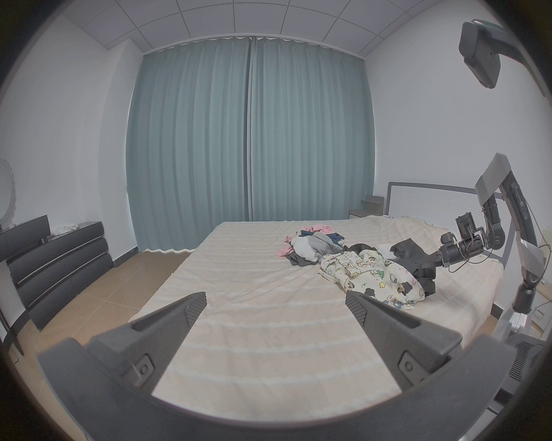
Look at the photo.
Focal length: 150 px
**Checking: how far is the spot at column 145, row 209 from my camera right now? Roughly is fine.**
1.5 metres.

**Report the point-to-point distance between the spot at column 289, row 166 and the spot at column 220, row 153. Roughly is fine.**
0.8 metres.

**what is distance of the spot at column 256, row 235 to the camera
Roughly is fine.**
1.1 metres.

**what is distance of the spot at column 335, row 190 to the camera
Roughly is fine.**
1.8 metres.

